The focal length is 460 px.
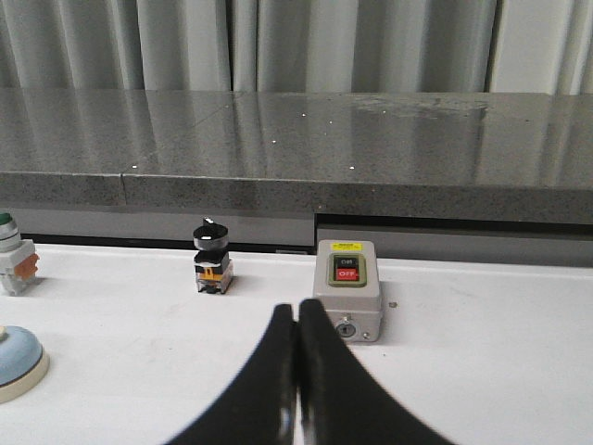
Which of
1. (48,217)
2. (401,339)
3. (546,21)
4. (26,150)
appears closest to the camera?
(401,339)

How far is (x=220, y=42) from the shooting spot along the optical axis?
41.01 inches

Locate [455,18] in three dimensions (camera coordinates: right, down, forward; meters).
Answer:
(0.355, -0.425, 1.010)

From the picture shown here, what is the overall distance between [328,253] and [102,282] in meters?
0.247

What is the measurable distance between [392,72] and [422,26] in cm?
12.1

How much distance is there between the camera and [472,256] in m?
0.528

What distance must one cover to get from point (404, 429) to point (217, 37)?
1.076 m

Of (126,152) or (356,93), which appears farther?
(356,93)

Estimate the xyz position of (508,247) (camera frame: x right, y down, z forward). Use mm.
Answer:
(242, 41, 518)

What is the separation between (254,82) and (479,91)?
0.519 metres

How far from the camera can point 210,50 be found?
1050 mm

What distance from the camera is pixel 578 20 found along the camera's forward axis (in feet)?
3.075

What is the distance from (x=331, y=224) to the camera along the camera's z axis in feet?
1.796

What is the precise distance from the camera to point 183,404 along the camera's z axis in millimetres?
341

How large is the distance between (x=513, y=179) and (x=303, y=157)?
0.245m

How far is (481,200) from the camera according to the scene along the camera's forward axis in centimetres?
48.3

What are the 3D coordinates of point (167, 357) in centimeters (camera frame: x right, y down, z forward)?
(-10.7, 12.3, 38.7)

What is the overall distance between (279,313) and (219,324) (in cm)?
34.1

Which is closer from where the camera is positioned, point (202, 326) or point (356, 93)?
point (202, 326)

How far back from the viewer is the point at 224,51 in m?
1.059

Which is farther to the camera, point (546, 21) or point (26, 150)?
point (546, 21)

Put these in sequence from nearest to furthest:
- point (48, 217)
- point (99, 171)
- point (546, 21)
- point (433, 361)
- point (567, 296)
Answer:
1. point (433, 361)
2. point (567, 296)
3. point (99, 171)
4. point (48, 217)
5. point (546, 21)

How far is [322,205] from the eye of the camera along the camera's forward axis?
1.666ft
